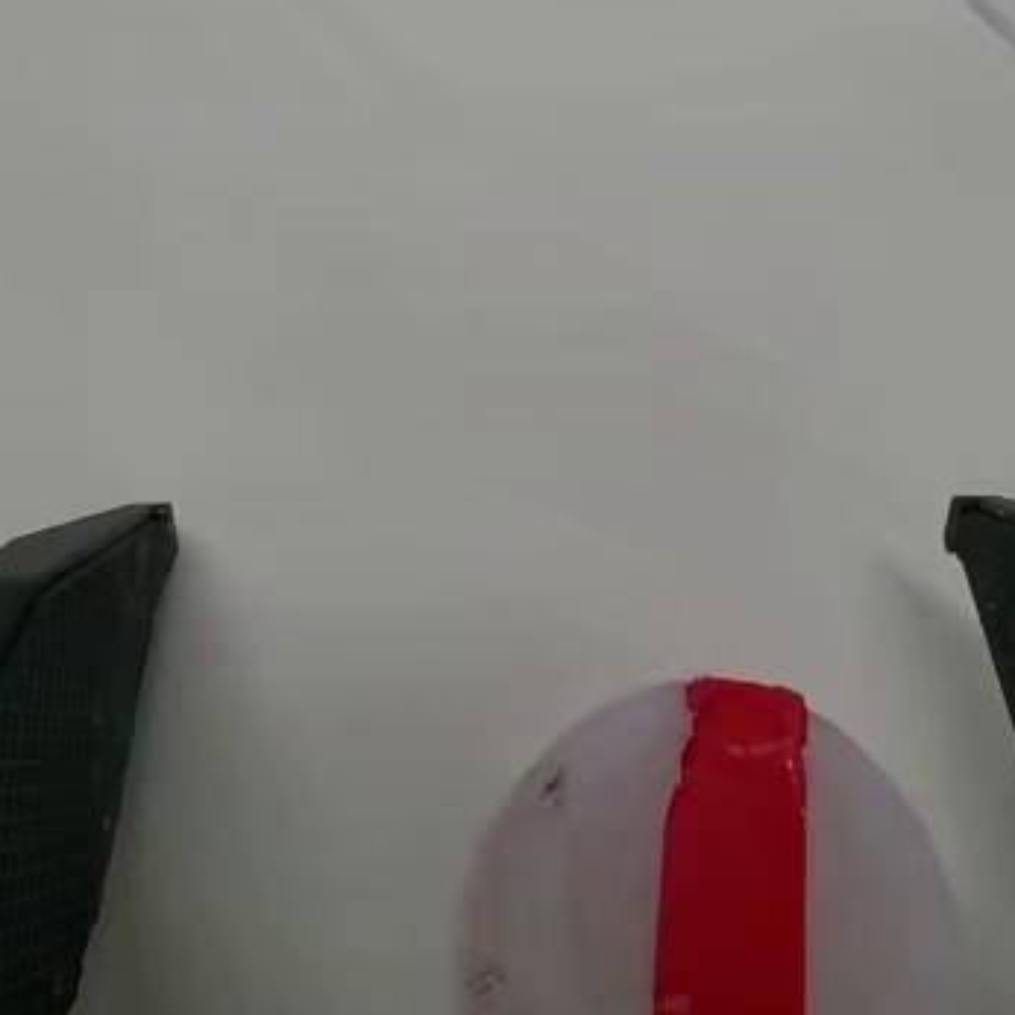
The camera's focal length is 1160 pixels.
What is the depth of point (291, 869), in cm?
9.3
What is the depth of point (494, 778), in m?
0.100
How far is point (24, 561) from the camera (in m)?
0.078
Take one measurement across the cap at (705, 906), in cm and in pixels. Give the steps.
True span ~ 3.9 cm
Endpoints: (464, 906), (951, 906)
Apparent span = 951 - 464 = 487 px
